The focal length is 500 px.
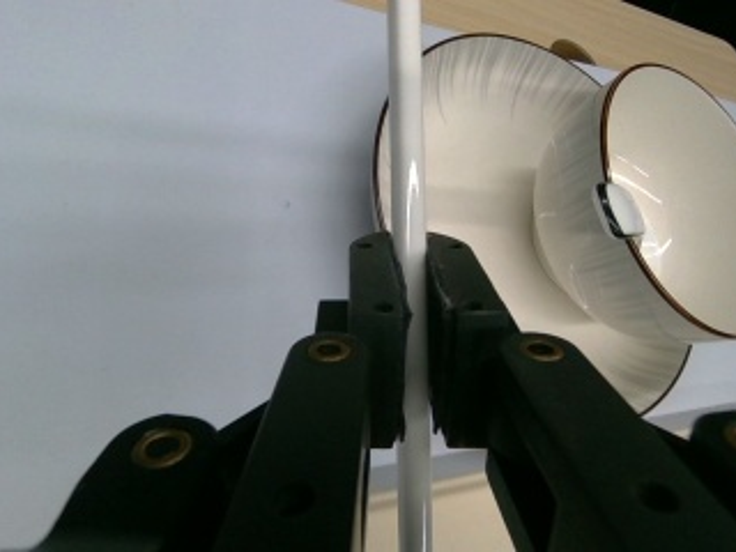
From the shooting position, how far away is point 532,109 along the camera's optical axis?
0.26 m

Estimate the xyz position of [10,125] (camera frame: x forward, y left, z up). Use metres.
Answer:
(0.161, 0.115, 0.049)

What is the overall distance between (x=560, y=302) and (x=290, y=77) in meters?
0.16

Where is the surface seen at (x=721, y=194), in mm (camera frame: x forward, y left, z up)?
(228, -163, 38)

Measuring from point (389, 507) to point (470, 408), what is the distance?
0.11 meters

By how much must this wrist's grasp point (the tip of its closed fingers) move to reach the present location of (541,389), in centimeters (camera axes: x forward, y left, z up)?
(-4.8, -1.1, -1.3)

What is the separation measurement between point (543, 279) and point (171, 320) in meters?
0.16

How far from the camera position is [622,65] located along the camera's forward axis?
377mm

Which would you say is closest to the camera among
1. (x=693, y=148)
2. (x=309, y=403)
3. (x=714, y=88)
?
(x=309, y=403)

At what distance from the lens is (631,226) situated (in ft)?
0.48

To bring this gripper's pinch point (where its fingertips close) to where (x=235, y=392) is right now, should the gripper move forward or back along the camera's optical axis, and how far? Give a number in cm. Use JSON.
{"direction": "forward", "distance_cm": 5.7}

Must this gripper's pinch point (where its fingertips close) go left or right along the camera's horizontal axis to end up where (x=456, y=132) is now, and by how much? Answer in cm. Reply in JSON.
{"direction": "right", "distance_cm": 3.1}

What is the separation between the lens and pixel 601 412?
6.0 centimetres

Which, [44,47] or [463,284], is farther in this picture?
[44,47]

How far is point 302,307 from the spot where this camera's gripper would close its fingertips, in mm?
84

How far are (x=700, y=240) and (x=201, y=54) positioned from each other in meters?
0.23

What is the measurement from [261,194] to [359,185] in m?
0.04

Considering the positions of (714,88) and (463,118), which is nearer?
(463,118)

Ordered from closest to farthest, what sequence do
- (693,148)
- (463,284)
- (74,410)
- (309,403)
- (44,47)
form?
(309,403) → (463,284) → (74,410) → (44,47) → (693,148)

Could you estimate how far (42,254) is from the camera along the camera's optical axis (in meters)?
0.15

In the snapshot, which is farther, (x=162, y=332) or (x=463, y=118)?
(x=463, y=118)

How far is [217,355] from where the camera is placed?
0.17 m

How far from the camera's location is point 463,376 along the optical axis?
0.264ft

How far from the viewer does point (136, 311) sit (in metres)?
0.16

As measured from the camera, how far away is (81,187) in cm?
16.5

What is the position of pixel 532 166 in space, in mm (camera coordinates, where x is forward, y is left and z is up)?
(253, -84, 56)

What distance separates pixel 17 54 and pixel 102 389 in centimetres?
11.8
